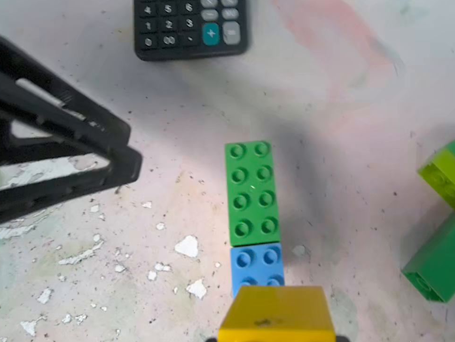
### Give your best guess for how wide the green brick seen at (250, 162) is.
Approx. 1.2 inches

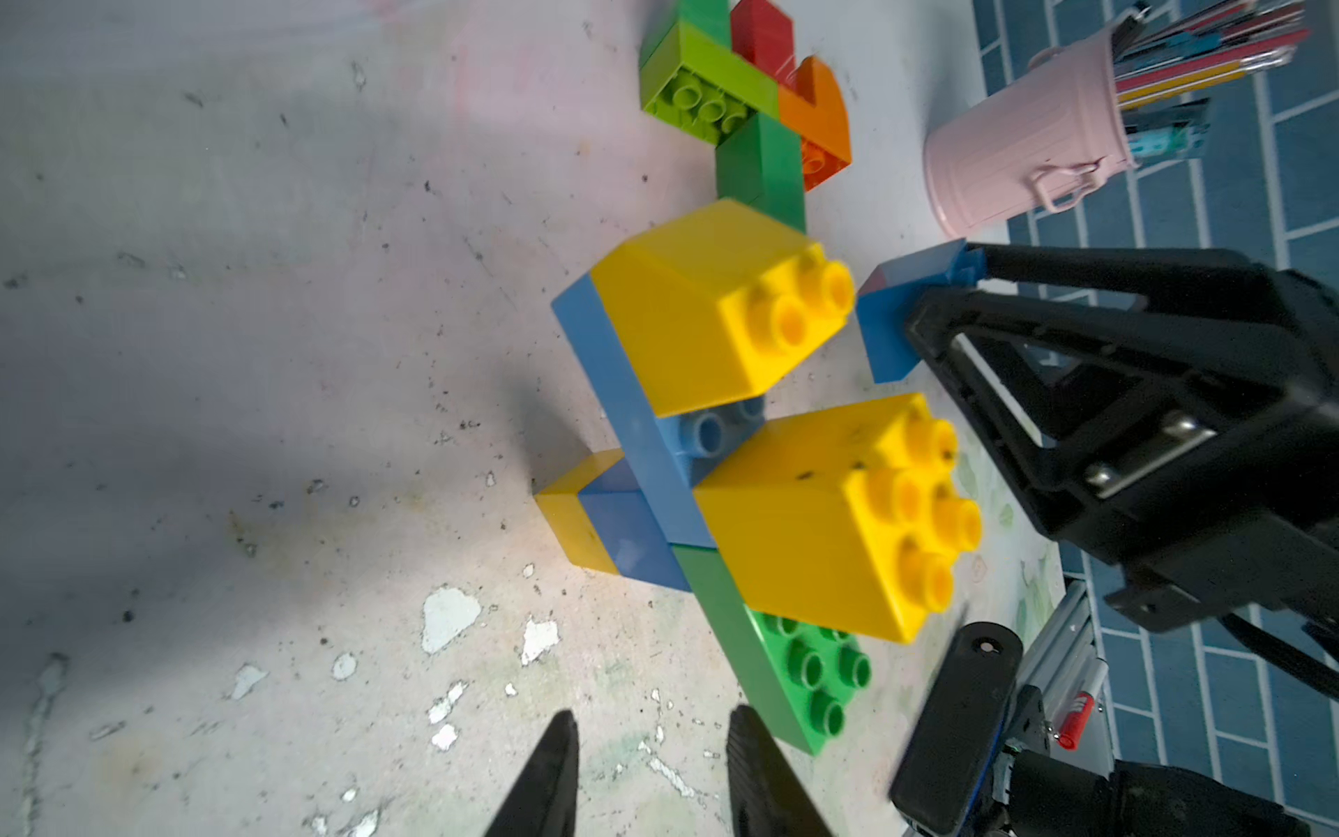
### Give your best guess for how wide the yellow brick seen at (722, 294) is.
Approx. 1.6 inches

